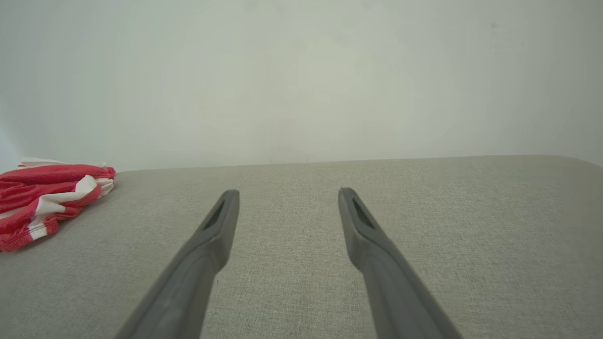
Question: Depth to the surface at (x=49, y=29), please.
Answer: 66.4 centimetres

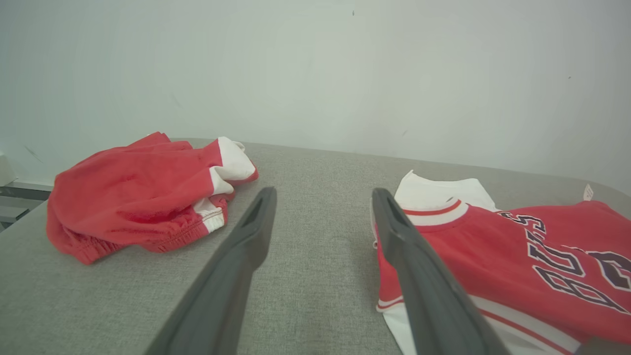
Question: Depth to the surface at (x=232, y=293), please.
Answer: 6.7 centimetres

